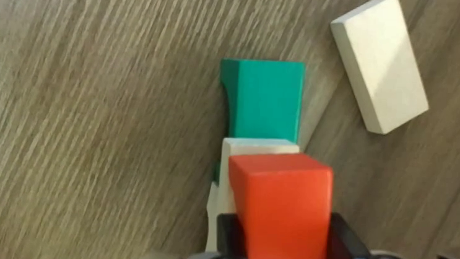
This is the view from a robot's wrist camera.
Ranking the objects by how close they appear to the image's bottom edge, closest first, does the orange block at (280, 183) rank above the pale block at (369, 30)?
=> yes
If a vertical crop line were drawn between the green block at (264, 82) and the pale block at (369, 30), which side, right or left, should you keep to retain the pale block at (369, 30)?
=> right
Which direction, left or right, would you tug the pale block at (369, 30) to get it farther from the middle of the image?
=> right
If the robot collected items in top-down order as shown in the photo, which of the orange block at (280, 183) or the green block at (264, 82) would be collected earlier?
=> the green block
